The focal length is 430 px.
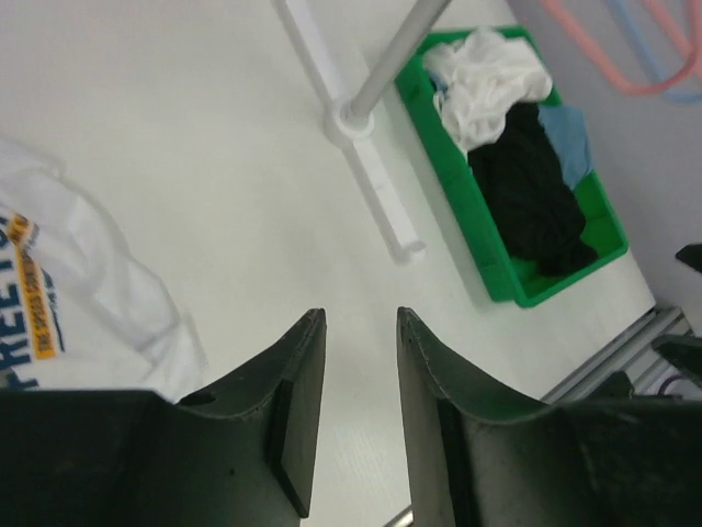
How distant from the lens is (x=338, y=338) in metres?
0.461

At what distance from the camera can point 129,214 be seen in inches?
15.88

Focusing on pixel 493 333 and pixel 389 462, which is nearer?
pixel 389 462

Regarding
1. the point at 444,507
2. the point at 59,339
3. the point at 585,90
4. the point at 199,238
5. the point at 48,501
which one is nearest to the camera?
the point at 48,501

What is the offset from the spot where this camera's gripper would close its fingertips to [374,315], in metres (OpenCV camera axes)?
(0.019, 0.039, 0.337)

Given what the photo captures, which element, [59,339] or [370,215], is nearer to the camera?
[59,339]

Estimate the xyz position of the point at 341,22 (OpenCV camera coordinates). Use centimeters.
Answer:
(-2.0, -32.6, 57.4)

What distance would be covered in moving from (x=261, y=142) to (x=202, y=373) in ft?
0.838

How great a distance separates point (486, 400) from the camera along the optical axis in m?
0.073

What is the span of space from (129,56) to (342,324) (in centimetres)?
35.8

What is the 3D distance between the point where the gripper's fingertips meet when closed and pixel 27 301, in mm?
290

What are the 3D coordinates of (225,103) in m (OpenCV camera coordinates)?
(-0.145, -0.178, 0.473)

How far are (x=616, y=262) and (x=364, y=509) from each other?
558mm

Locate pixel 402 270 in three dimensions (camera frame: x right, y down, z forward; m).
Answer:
(0.055, 0.008, 0.517)

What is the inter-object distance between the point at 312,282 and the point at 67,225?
0.762ft

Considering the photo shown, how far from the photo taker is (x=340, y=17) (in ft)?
1.887

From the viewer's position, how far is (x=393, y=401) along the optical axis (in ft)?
1.544

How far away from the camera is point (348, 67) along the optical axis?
1.834ft

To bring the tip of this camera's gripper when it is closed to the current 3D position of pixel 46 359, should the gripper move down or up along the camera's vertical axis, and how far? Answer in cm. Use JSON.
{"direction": "down", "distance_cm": 4.9}

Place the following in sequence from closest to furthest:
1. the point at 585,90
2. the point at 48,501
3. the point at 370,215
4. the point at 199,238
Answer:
1. the point at 48,501
2. the point at 199,238
3. the point at 370,215
4. the point at 585,90

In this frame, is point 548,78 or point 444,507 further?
point 548,78

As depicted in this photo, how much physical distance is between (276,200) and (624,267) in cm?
58.5

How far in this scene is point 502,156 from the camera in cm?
56.4

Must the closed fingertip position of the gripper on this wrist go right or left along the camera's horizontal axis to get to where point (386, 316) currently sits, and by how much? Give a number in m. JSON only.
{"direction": "right", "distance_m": 0.034}

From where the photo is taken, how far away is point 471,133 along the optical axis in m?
0.516

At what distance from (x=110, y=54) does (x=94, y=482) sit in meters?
0.518

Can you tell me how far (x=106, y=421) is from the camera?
0.033 meters
